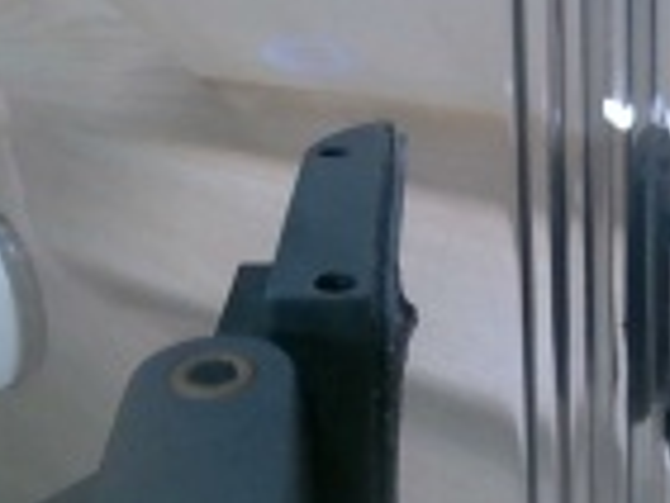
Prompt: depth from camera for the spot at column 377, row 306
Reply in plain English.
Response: In this image, the depth of the spot at column 377, row 306 is roughly 7.8 cm.

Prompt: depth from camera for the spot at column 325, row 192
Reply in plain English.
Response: In this image, the depth of the spot at column 325, row 192 is roughly 9.3 cm.

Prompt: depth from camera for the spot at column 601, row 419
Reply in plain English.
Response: In this image, the depth of the spot at column 601, row 419 is roughly 8.9 cm.

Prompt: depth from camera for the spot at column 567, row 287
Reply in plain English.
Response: In this image, the depth of the spot at column 567, row 287 is roughly 8.8 cm.

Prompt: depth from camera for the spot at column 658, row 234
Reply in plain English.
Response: In this image, the depth of the spot at column 658, row 234 is roughly 8.6 cm.

